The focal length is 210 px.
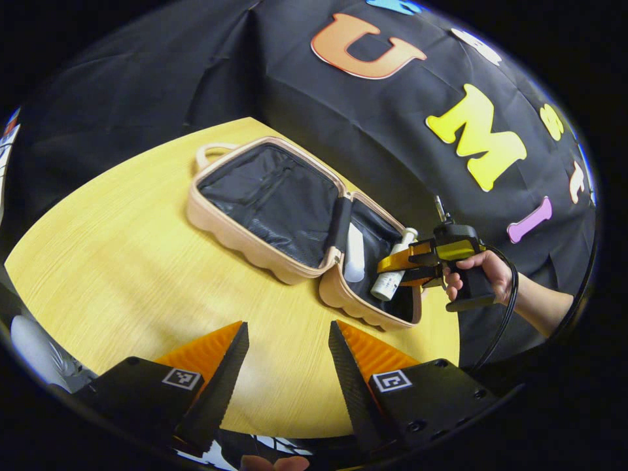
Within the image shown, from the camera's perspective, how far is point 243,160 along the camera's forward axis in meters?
0.299

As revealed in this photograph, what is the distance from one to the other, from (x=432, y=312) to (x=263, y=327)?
21.40 inches

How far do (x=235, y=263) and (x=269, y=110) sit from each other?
0.548 m

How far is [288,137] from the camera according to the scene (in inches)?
22.63

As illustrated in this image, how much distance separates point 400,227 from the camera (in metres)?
0.518

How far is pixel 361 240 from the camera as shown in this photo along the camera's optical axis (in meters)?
0.439

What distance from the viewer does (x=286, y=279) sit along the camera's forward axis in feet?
0.864

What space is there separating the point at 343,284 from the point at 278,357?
0.442 feet

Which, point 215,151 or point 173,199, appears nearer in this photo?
point 173,199

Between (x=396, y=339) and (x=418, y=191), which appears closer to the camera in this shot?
(x=396, y=339)

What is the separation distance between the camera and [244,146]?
0.296m

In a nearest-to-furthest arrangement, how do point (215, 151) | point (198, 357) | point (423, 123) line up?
1. point (198, 357)
2. point (215, 151)
3. point (423, 123)

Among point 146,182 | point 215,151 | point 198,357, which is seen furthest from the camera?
point 215,151

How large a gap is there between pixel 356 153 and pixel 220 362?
2.079 feet

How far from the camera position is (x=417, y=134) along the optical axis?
484mm

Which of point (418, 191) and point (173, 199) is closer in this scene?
point (173, 199)

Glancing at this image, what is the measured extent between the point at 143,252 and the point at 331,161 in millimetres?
577

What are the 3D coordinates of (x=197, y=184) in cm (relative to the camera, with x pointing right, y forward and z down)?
(-13.2, 20.4, -6.7)

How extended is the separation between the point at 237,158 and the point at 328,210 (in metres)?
0.188

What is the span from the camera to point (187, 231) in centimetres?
22.4

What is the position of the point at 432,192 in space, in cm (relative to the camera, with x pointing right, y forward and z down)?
(39.4, 59.1, -15.9)

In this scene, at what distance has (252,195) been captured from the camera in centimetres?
27.4

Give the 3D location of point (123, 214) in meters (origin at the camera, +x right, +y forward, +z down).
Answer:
(-0.230, 0.171, -0.030)
